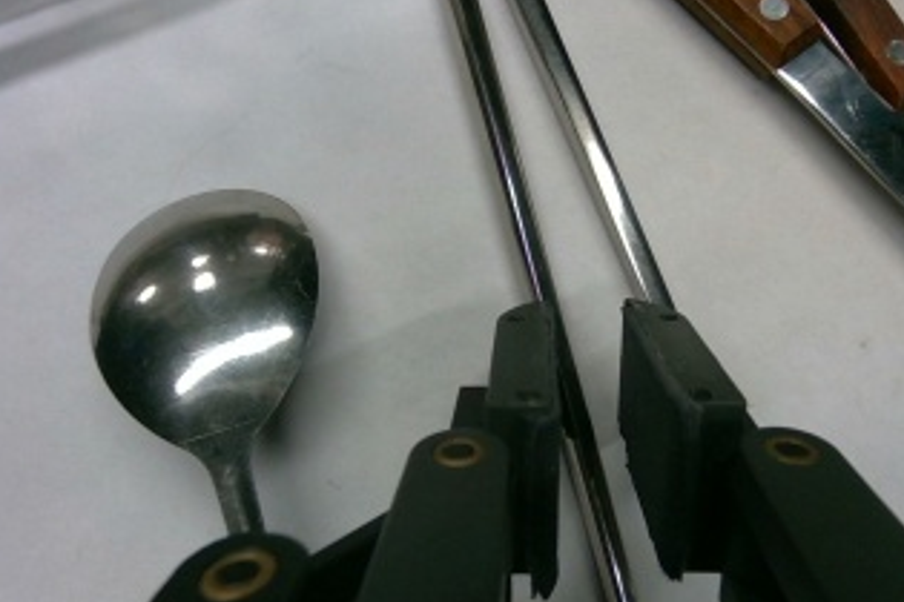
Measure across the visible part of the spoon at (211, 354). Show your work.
Physical span: about 3.5 cm
Edge pixels: (89, 325), (293, 374)
Span in the image = sqrt((293 - 89)^2 + (374 - 325)^2) = 210 px
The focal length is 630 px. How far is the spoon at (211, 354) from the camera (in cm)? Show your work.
Depth = focal length * physical span / span in the image = 630 * 3.5 / 210 = 10.5 cm
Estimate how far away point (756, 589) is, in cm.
6.5
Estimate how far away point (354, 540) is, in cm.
6.5
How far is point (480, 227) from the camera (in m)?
0.120
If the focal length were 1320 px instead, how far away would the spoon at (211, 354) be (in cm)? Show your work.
Depth = focal length * physical span / span in the image = 1320 * 3.5 / 210 = 22.0 cm
